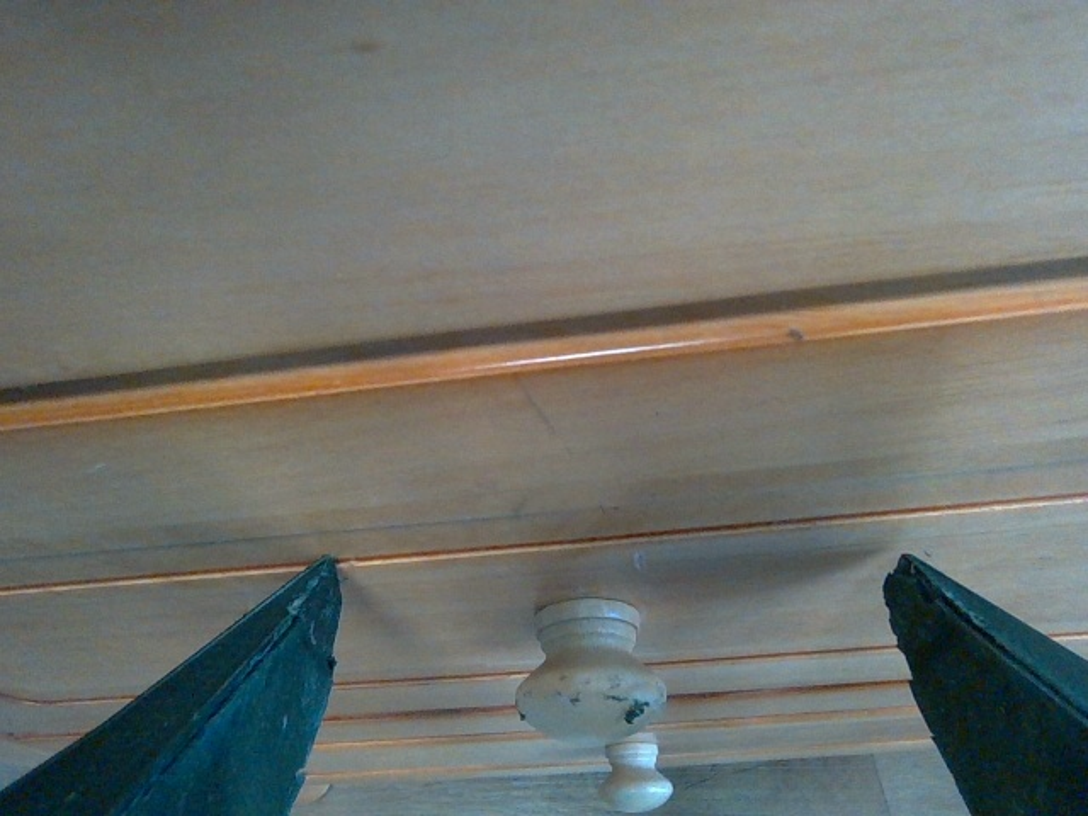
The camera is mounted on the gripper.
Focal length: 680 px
the knob grip opening = 0.020 m.
the knob range from camera = 0.104 m.
